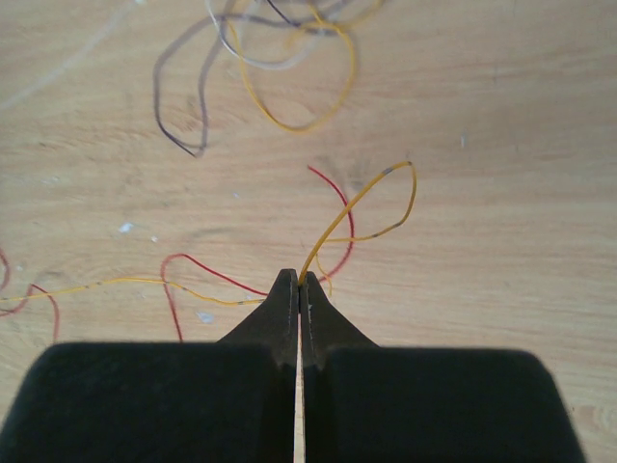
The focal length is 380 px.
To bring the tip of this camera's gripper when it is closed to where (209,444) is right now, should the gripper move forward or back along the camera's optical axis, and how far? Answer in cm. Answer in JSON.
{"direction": "back", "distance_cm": 11.4}

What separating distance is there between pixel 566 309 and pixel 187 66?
335 mm

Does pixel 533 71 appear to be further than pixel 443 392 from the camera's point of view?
Yes

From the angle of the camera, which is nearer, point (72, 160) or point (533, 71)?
point (533, 71)

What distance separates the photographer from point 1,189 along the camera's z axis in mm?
412

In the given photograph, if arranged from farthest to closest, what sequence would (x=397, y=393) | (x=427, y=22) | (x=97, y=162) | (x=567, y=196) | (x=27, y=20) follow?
(x=27, y=20) > (x=97, y=162) > (x=427, y=22) > (x=567, y=196) > (x=397, y=393)

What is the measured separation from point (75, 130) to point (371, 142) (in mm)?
297

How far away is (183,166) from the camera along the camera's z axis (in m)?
0.325

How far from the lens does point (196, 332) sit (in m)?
0.323

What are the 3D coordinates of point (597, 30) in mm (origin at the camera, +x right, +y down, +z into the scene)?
(165, -118, 217)

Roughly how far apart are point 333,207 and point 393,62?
109 mm

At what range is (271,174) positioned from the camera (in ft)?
0.969

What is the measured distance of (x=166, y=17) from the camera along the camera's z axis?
0.329 metres

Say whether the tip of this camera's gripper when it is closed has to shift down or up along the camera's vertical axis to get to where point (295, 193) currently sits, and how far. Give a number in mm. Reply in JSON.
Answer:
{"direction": "up", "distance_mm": 49}

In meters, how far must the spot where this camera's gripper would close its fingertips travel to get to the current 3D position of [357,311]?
0.135

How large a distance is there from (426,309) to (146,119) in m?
0.286

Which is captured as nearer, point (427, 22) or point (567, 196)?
point (567, 196)

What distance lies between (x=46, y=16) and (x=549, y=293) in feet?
1.678

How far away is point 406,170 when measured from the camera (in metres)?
0.258

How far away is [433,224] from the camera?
0.253 m

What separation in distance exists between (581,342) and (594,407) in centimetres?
3.8

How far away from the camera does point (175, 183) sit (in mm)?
328

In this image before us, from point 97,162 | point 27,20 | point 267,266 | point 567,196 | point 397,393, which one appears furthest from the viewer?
point 27,20

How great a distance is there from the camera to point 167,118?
33.0 cm

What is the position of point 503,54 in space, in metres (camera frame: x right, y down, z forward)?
(0.121, -0.112, 0.235)

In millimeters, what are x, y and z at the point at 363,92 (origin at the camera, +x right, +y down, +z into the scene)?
(37, -100, 267)

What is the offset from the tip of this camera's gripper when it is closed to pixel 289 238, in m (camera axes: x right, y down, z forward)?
(-0.011, -0.014, 0.142)
